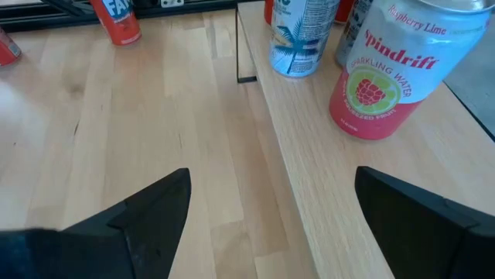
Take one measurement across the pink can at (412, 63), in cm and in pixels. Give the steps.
Physical size ≈ 6.1 cm
Endpoints: (356, 37), (443, 78)
Size in the image = √((443 − 356)² + (78 − 37)²) = 96 px
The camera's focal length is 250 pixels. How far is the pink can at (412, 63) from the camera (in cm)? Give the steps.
Distance from the camera = focal length × physical size / size in the image = 250 × 6.1 / 96 = 15.9 cm
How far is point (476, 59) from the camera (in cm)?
177.4
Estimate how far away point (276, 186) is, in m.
0.354
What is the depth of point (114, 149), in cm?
38.1
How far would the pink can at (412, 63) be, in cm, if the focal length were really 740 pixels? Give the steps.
Distance from the camera = focal length × physical size / size in the image = 740 × 6.1 / 96 = 47.0 cm
